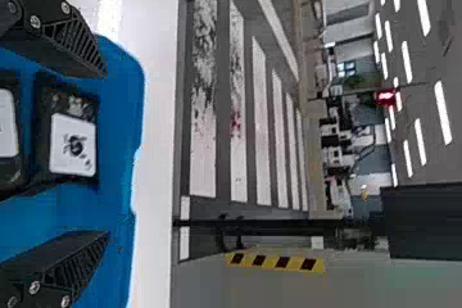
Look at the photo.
### After a horizontal flip (left swapped with right), which half of the image would the dark package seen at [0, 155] be in, left or right?
Right

### If the photo were mistakenly rotated 180 degrees and then flipped top-to-bottom, which side of centre would the dark package be on, right or left?
Right

